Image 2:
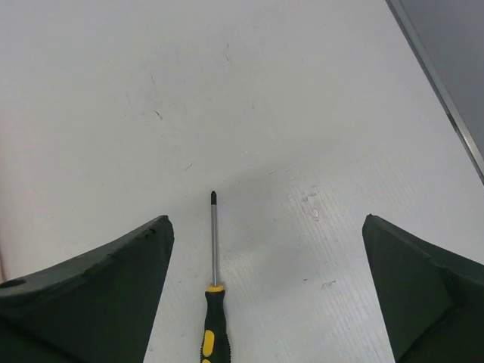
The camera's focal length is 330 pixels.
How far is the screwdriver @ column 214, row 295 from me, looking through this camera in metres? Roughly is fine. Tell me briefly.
Depth: 0.34 m.
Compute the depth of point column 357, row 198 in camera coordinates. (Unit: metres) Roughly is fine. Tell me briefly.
Roughly 0.34 m from the viewpoint.
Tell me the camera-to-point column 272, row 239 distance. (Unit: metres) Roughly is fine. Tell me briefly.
That's 0.35 m.
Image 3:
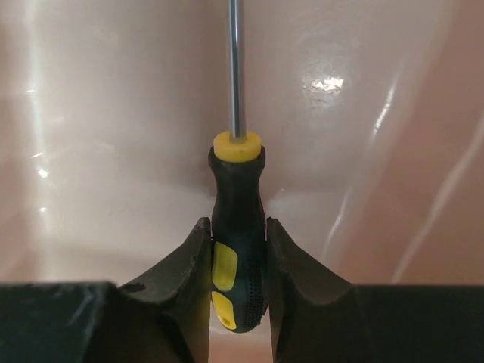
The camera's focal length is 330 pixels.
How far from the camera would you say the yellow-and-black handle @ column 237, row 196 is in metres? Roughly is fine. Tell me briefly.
Around 0.12 m.
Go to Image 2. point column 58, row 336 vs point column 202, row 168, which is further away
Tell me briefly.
Point column 202, row 168, by depth.
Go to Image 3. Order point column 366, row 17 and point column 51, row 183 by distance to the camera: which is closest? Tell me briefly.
That's point column 366, row 17.
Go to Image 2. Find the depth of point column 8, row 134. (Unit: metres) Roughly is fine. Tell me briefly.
0.39 m or so.
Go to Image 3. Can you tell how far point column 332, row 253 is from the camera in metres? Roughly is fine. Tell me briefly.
Looks like 0.18 m.
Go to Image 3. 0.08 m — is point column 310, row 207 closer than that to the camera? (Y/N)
N
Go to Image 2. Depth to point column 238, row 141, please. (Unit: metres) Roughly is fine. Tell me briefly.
The camera is 0.36 m from point column 238, row 141.
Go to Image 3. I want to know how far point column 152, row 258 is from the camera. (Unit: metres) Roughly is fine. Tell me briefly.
0.19 m.
